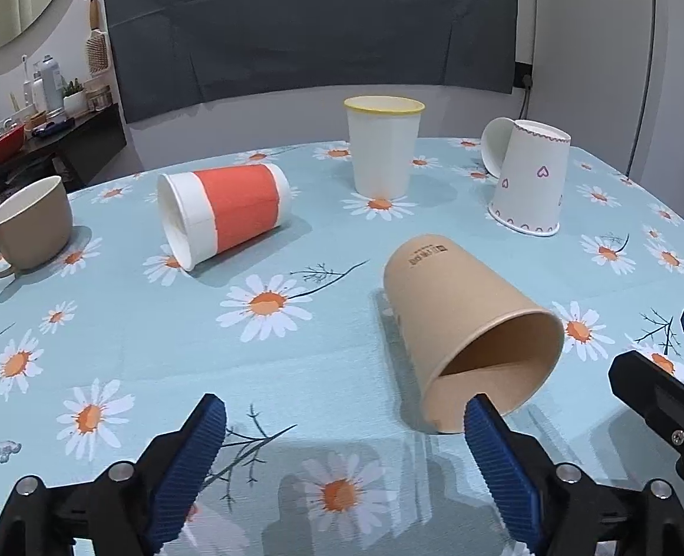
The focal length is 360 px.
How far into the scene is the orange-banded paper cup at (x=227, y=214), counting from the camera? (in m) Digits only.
0.240
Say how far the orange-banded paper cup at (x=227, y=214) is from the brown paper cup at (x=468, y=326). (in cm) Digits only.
18.1
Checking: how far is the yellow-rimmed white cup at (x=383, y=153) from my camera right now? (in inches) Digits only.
12.1
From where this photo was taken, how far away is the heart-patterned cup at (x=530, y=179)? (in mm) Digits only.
271
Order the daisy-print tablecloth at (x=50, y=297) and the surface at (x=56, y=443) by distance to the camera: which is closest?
surface at (x=56, y=443)
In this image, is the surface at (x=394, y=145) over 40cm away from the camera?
No.
